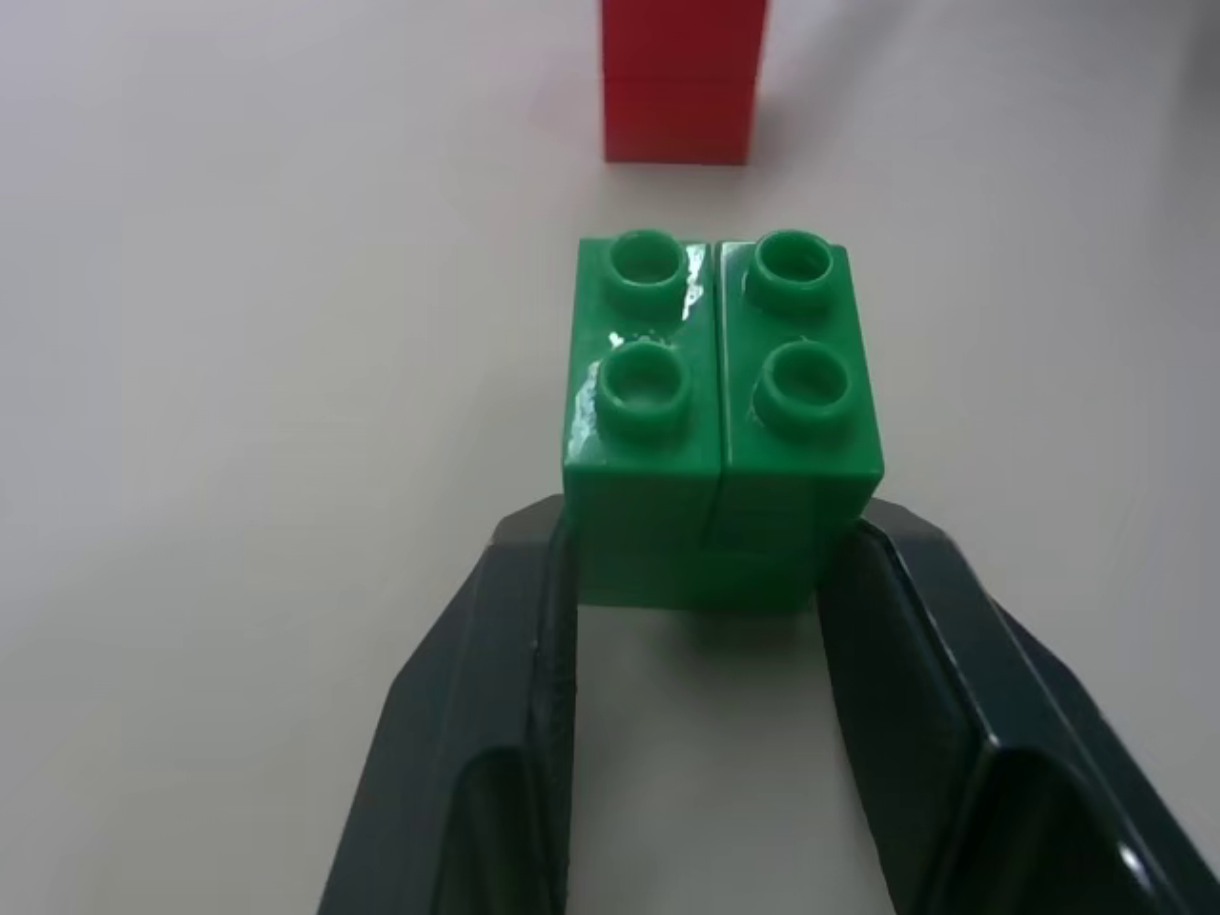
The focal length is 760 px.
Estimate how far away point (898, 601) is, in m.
0.07
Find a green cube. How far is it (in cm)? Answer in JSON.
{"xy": [710, 431], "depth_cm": 7.9}
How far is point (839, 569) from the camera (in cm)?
8.9
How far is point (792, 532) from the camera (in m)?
0.08
